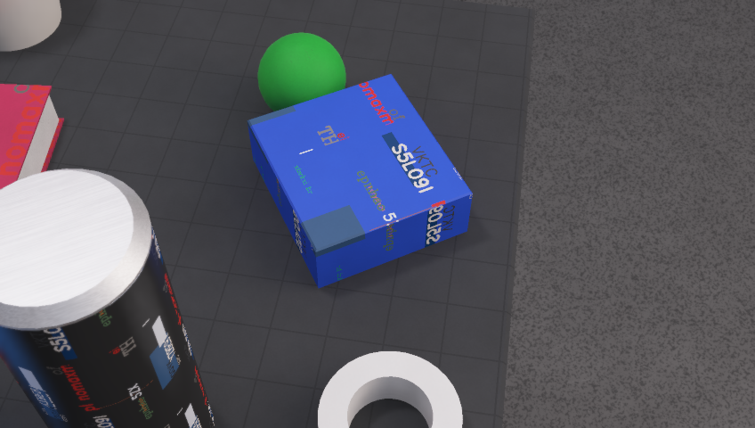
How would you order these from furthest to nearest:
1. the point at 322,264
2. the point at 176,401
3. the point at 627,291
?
1. the point at 627,291
2. the point at 322,264
3. the point at 176,401

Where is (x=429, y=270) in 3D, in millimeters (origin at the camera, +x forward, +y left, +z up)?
(395, -23, -25)

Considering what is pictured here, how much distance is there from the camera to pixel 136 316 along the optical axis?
0.246 meters

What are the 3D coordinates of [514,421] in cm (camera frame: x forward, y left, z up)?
(107.2, -16.3, -24.7)

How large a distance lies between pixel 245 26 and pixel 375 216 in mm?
171

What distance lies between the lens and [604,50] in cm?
146.8

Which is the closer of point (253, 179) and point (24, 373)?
point (24, 373)

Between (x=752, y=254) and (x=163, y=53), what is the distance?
982 millimetres

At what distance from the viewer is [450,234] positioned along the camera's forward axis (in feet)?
1.324

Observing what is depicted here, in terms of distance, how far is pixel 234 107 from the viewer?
455 millimetres

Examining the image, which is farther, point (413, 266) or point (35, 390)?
point (413, 266)

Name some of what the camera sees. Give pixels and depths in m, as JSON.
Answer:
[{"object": "box", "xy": [358, 178], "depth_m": 0.389}]

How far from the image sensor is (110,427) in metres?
0.276

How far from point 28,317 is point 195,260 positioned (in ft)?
0.560

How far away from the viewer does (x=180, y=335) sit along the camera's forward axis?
282 mm

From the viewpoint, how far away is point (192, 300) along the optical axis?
38.5 centimetres

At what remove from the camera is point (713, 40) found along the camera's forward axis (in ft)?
4.869

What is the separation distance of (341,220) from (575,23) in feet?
4.025
